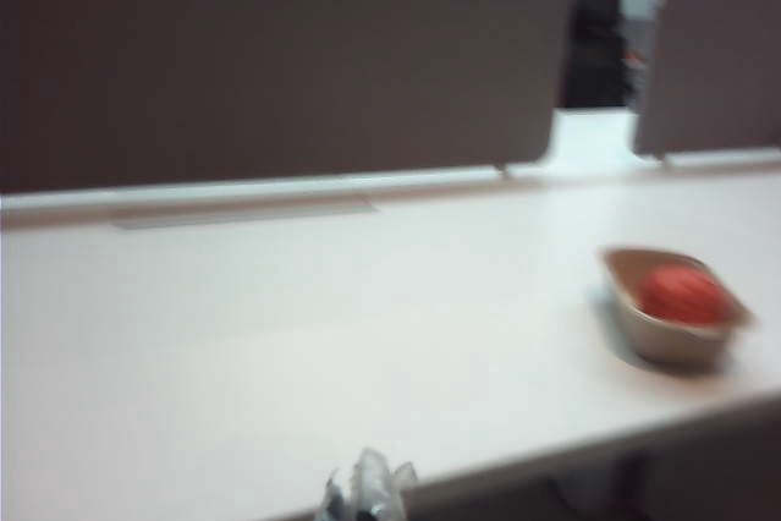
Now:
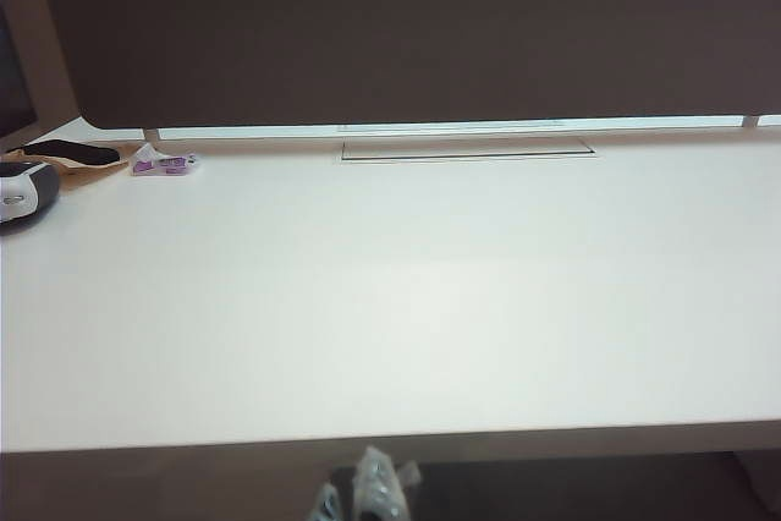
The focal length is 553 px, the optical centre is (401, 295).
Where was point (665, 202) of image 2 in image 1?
[431, 255]
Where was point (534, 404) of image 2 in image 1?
[300, 478]
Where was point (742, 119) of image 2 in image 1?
[498, 170]
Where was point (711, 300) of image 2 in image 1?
[460, 347]
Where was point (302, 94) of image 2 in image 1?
[69, 160]
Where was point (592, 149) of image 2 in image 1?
[371, 205]
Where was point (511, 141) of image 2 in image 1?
[300, 199]
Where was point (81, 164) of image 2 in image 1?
out of view
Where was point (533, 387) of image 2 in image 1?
[300, 460]
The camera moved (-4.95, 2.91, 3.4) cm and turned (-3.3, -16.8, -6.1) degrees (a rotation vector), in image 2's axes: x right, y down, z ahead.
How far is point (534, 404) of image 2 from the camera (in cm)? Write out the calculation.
In image 1: (300, 478)
Lens distortion: small
Without the rotation = (300, 478) rotated by (3.3, 16.8, 6.1) degrees = (447, 438)
Disparity in x = 447 − 534 = -87 px
Pixels from centre = 447 − 401 = 46 px
Depth = (focal length × move right − pixels from centre × move ahead) ÷ disparity = (553 × (-4.95) − 46 × 3.4) ÷ (-87) = (-2737.35 − 156.4) ÷ (-87) = -2893.75 ÷ (-87) = 33.3 cm
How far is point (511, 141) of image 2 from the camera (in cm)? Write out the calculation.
In image 1: (300, 199)
Lens distortion: small
Without the rotation = (300, 199) rotated by (3.3, 16.8, 6.1) degrees = (476, 165)
Disparity in x = 476 − 511 = -35 px
Pixels from centre = 476 − 401 = 75 px
Depth = (focal length × move right − pixels from centre × move ahead) ÷ disparity = (553 × (-4.95) − 75 × 3.4) ÷ (-35) = (-2737.35 − 255) ÷ (-35) = -2992.35 ÷ (-35) = 85.5 cm
